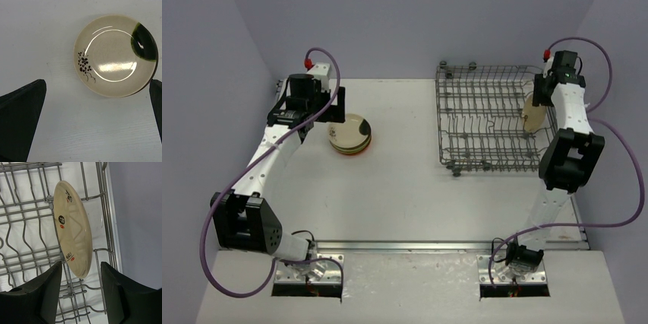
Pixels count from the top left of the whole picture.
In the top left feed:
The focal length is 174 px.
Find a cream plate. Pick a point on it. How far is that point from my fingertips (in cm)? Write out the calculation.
Where the fingertips would meet: at (96, 83), depth: about 14.9 cm
Cream plate: at (114, 56), depth: about 32.1 cm
Ahead = object depth - fingertip depth = 32.1 - 14.9 = 17.2 cm
Right of the fingertips: about 2.6 cm
Down from the fingertips: about -3.0 cm
Total distance = sqrt(ahead^2 + right^2 + down^2) = sqrt(17.2^2 + 2.6^2 + (-3.0)^2) = 17.7 cm
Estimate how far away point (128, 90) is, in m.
0.30
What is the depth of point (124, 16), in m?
0.31
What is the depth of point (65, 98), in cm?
36.6
